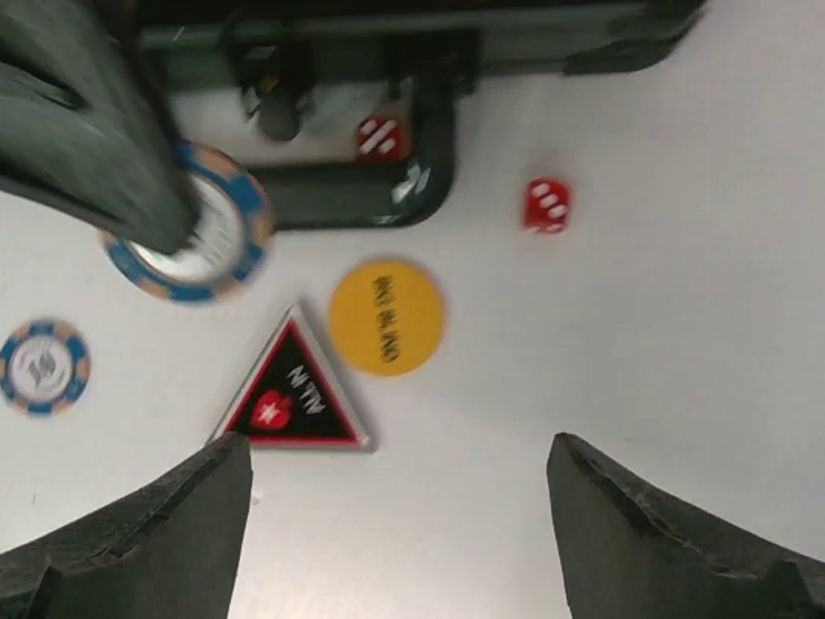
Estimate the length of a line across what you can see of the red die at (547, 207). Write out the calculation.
Actual size ≈ 2.1 cm
Endpoints: (546, 232), (550, 178)
Size in the image = √((550 − 546)² + (232 − 178)²) = 54 px
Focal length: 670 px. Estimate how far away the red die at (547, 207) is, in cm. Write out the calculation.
Depth = focal length × actual size ÷ size in the image = 670 × 2.1 ÷ 54 = 26.1 cm
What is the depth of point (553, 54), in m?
0.25
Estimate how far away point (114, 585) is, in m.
0.08
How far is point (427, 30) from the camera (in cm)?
23.2
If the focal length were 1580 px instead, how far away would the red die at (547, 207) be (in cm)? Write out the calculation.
Depth = focal length × actual size ÷ size in the image = 1580 × 2.1 ÷ 54 = 61.4 cm
